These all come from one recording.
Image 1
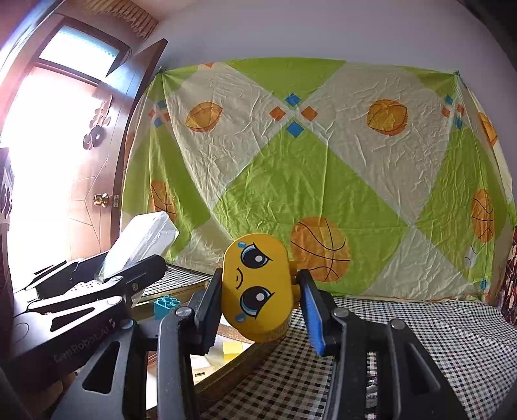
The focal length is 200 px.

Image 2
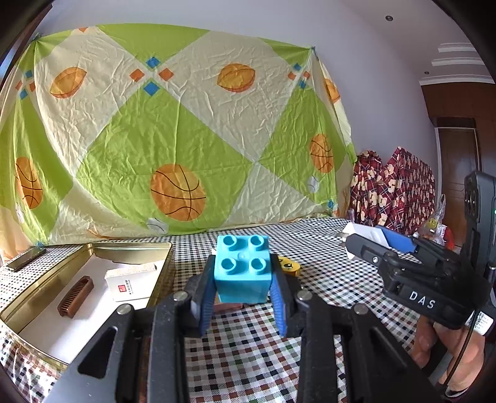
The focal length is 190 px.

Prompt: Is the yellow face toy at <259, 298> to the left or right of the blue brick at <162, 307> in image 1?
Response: right

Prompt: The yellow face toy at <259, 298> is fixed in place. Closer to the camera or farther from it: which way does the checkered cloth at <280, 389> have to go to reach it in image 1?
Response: closer

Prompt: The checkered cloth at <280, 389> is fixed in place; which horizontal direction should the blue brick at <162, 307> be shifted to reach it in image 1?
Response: right

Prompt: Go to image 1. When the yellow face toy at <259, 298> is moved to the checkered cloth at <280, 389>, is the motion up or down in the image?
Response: down

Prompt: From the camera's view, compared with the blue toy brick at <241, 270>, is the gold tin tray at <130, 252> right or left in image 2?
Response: left

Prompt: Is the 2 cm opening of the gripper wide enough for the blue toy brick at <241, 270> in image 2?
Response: no

